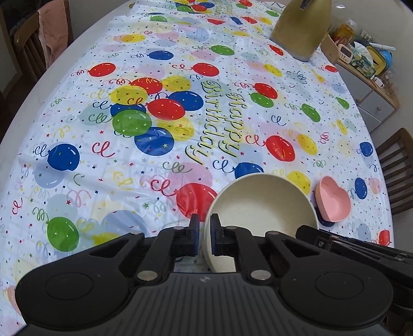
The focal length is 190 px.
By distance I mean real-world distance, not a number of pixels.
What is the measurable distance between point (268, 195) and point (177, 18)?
47.1 centimetres

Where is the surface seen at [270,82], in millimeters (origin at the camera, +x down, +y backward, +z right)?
(-173, -330, 129)

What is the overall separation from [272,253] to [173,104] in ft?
0.764

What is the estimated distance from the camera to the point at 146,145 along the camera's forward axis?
0.222 m

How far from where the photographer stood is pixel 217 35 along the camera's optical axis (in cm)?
37.0

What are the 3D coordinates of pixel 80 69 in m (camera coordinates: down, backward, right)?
(-0.183, -0.256, -0.219)

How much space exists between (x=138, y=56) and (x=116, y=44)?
7.2 cm

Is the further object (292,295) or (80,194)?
(80,194)

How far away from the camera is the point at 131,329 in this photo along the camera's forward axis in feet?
0.114

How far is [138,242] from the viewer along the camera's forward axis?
0.085m

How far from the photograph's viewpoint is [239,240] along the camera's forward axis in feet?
0.291

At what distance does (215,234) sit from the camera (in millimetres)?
107

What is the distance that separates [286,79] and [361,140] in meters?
0.229

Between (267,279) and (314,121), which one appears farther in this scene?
(314,121)

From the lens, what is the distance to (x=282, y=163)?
25.2 centimetres

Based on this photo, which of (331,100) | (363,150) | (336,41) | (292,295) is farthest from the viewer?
(336,41)

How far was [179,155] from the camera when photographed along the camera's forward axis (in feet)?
0.741
